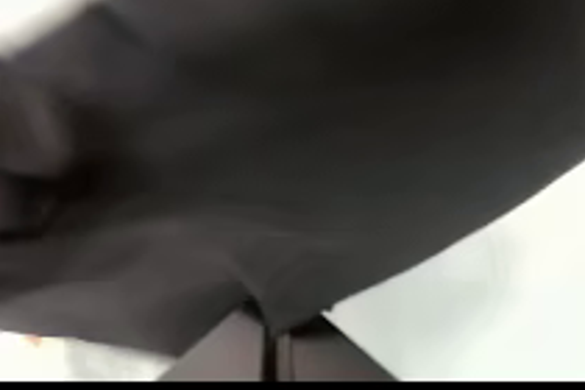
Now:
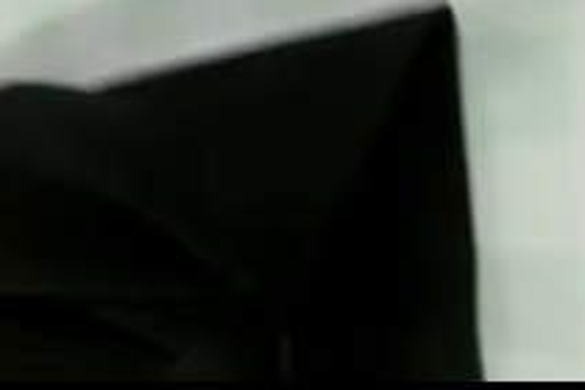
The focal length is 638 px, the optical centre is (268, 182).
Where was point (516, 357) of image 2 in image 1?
out of view
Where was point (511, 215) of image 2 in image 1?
out of view
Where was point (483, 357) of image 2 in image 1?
out of view
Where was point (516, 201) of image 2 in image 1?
out of view
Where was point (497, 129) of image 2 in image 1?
out of view
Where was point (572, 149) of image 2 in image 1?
out of view
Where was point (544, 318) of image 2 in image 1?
out of view
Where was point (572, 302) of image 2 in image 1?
out of view
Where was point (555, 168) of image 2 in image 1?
out of view
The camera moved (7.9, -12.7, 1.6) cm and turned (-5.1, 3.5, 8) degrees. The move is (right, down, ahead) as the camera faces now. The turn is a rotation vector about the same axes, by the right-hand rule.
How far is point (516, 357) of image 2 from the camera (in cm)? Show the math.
In image 1: out of view, so can't triangulate
Estimated depth ≈ 24.6 cm
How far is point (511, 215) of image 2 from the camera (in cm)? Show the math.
In image 1: out of view, so can't triangulate
Estimated depth ≈ 23.5 cm
